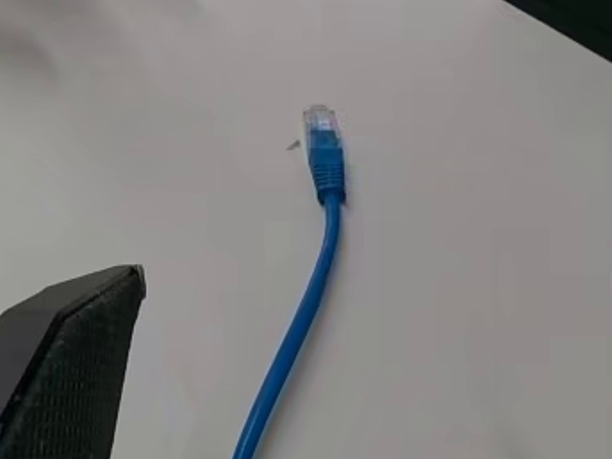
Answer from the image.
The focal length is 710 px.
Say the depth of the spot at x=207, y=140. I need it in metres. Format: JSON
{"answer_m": 0.241}
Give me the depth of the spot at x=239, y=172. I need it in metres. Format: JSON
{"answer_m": 0.232}
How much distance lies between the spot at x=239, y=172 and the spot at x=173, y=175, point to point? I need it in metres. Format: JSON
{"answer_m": 0.021}
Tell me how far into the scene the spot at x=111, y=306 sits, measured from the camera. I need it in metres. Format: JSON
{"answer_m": 0.092}
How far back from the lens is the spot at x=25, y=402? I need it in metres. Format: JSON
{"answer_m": 0.066}
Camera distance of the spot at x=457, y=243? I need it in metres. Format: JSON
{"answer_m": 0.220}
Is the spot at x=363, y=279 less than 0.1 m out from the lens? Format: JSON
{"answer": false}
